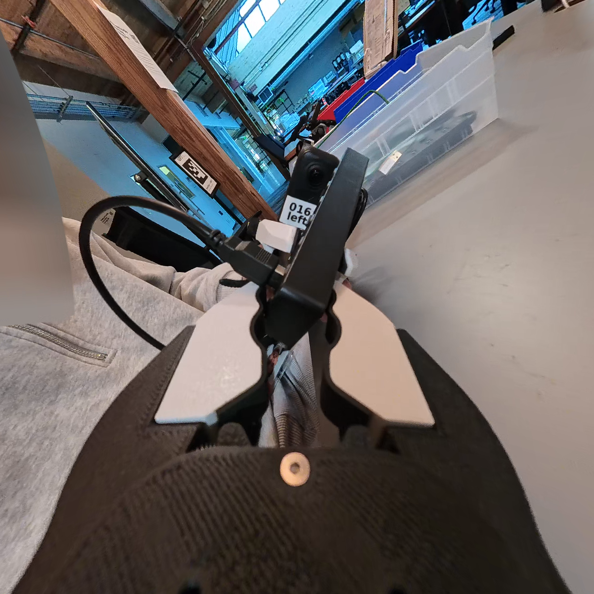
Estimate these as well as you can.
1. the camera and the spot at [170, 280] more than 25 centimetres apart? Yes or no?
Yes
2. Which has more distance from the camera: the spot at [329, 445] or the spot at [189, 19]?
The spot at [189, 19]
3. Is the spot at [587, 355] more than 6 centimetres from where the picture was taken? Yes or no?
Yes
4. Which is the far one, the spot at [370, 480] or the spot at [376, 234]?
The spot at [376, 234]
